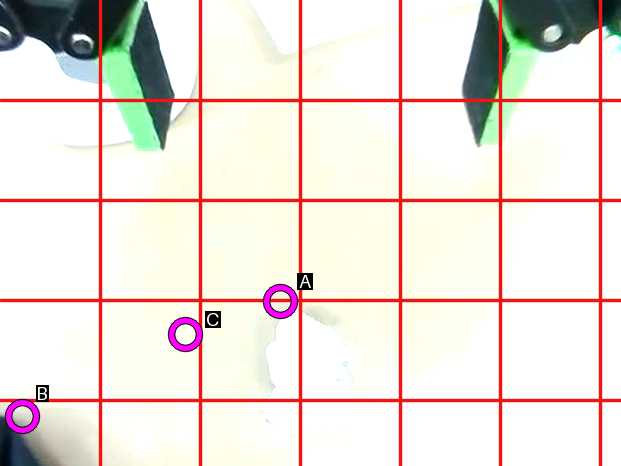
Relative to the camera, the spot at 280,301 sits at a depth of thirteen inches.
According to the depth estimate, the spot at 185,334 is thirteen inches from the camera.
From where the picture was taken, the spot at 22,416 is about twelve inches away.
